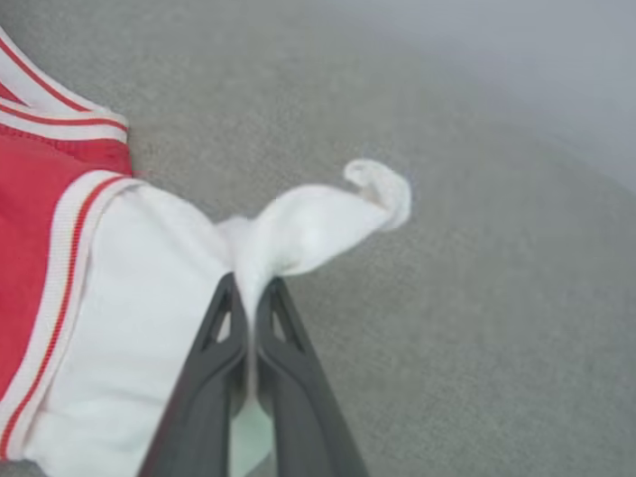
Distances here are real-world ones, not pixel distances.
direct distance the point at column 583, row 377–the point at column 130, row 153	29.2 centimeters.
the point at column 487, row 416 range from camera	24.3 centimeters.
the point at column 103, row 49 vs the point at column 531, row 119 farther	The point at column 531, row 119.
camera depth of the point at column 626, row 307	31.4 centimeters.
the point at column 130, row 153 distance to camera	23.4 centimeters.
